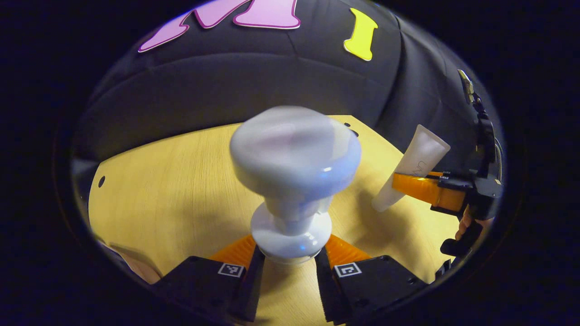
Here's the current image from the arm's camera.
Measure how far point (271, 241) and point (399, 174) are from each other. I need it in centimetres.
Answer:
20.5 cm.
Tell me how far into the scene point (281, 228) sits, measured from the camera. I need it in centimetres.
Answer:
7.3 cm.
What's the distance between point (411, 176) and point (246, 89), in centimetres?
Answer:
37.4 cm.
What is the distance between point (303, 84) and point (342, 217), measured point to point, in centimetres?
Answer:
36.1 cm.
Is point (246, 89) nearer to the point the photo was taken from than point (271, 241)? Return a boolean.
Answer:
False
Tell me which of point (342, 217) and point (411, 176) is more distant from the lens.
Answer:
Point (342, 217).
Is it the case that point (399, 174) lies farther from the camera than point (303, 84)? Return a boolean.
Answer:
False
